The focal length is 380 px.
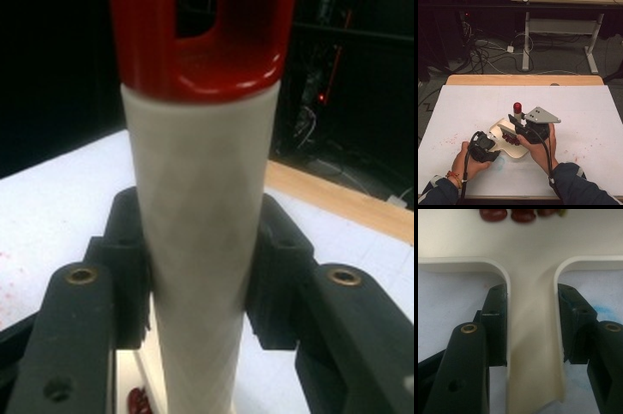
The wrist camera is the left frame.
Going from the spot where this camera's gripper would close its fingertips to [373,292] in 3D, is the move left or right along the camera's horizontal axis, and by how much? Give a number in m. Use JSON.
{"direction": "right", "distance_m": 0.035}

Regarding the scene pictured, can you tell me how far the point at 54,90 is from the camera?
105.4 centimetres

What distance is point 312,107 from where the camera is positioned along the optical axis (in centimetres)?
183.8

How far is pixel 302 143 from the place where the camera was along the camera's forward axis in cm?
187.0

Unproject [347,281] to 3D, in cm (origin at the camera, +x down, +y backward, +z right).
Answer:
(1.4, -7.4, 2.6)

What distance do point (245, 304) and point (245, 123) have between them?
0.155 ft

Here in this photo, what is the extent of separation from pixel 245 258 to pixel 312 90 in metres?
1.88

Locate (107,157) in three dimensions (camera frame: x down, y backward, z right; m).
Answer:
(-0.065, -0.481, -0.131)

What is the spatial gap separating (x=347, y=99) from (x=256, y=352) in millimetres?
1740

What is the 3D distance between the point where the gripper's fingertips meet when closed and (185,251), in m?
0.04

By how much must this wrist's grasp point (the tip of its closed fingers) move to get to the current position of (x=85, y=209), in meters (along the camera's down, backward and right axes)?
(-0.004, -0.269, -0.122)

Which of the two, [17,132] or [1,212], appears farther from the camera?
[17,132]

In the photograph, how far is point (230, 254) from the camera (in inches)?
3.01

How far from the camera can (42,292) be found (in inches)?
11.19

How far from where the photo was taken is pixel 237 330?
9.5cm

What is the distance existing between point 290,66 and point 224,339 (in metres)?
1.77

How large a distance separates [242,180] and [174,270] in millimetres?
24

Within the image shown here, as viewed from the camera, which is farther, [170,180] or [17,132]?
[17,132]

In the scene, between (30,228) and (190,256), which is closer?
(190,256)

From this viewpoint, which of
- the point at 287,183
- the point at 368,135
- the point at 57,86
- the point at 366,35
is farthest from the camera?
the point at 368,135

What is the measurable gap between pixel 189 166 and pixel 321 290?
0.108 ft

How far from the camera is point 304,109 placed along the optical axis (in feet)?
5.89

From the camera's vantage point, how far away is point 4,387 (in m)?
0.06

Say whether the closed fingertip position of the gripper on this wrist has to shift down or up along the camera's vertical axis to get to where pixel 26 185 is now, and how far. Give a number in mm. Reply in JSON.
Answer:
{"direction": "up", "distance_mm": 31}

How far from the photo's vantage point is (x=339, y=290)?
7.0 centimetres

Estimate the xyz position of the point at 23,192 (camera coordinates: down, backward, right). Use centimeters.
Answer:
(-1.6, -39.8, -20.6)

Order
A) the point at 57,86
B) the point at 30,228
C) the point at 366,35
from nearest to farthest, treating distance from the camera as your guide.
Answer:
the point at 30,228, the point at 366,35, the point at 57,86
